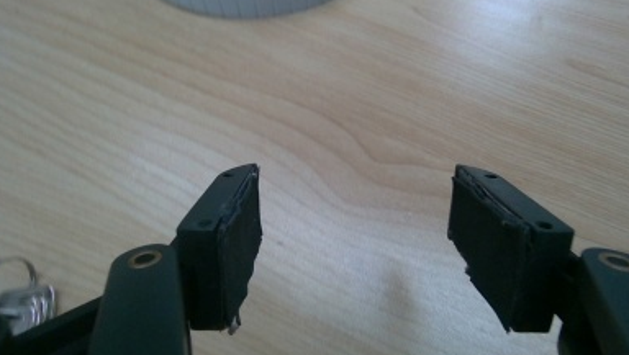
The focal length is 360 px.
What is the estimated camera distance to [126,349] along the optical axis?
0.161 ft

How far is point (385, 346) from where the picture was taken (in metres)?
0.128

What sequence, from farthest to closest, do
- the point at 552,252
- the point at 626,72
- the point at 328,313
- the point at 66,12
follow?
the point at 66,12, the point at 626,72, the point at 328,313, the point at 552,252

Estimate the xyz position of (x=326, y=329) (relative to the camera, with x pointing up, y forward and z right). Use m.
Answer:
(-0.056, 0.131, 0.005)

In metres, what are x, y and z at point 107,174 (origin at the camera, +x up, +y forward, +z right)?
(0.002, 0.163, -0.093)

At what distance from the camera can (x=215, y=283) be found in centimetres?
7.0

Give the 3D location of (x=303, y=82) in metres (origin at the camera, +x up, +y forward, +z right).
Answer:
(0.050, 0.185, -0.005)

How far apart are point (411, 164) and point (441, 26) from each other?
0.320 feet

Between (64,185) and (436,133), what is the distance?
172 millimetres

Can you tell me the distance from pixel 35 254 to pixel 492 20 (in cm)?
25.8

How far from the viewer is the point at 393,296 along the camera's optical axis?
136 millimetres

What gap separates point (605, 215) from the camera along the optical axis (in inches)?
5.88

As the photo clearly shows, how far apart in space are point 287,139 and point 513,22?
15.6cm

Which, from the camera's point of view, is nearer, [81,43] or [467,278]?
[467,278]

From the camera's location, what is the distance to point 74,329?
0.205 feet

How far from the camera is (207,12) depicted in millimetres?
210

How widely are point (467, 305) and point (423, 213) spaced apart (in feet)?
0.128

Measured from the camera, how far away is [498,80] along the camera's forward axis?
0.184 meters

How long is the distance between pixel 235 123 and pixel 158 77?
0.175 ft

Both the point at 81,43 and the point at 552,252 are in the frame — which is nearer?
the point at 552,252

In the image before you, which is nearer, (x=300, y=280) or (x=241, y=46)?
(x=300, y=280)

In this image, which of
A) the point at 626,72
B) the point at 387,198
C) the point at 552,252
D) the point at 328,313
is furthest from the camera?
the point at 626,72

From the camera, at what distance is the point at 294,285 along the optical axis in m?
0.138
